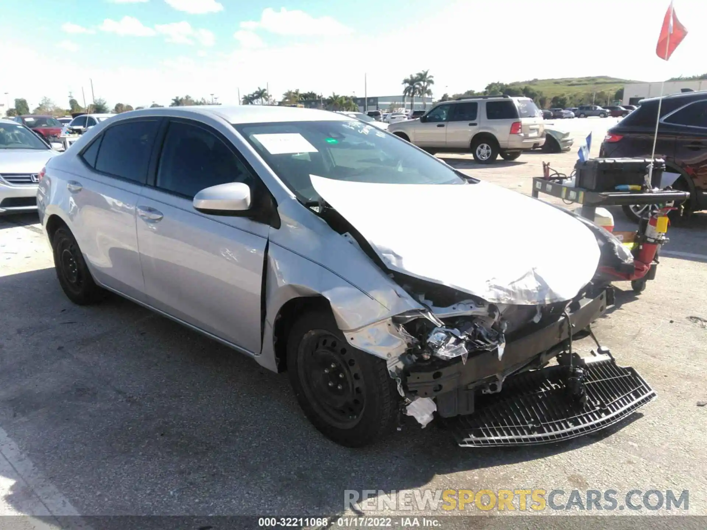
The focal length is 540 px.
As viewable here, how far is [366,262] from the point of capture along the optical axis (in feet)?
8.45

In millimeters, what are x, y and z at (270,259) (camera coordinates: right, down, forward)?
(-451, -29, 2926)

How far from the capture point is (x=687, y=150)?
735cm

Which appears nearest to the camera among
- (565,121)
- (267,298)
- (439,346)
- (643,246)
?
(439,346)

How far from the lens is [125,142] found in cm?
425

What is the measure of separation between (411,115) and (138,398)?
39.9 metres

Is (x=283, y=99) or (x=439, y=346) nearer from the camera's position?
(x=439, y=346)

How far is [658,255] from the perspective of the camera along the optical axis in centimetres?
575

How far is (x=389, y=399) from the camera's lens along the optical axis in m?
2.61

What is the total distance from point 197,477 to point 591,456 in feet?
6.64

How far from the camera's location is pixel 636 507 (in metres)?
2.47

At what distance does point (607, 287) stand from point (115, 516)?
2942 millimetres

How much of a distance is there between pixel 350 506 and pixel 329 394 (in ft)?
1.88

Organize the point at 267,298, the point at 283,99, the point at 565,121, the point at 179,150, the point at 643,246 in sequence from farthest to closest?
the point at 283,99 > the point at 565,121 > the point at 643,246 > the point at 179,150 > the point at 267,298

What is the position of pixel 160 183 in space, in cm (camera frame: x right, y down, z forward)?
(-133, -56, 372)

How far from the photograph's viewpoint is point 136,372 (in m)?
3.80

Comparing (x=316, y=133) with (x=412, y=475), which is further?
(x=316, y=133)

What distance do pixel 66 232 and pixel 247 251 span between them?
8.76ft

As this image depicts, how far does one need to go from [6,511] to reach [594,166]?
4578 millimetres

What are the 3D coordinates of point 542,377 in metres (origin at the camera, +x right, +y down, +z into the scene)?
(1.09, 0.65, 3.12)

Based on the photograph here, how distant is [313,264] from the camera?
2.73m

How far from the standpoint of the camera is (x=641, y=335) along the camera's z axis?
13.7 feet

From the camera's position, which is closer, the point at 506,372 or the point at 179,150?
the point at 506,372
